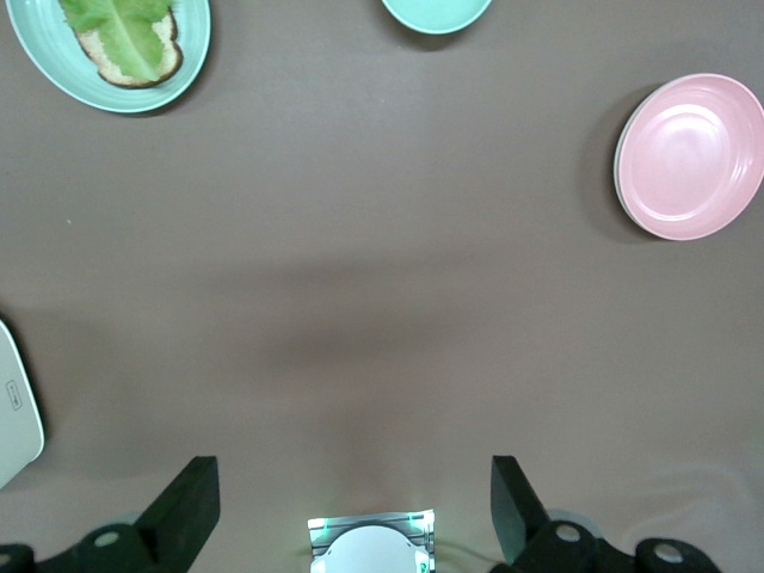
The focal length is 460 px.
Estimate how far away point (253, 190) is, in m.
0.564
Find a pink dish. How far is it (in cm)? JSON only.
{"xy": [692, 156], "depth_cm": 58.1}
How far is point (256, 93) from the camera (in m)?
0.533
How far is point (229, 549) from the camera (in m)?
0.716
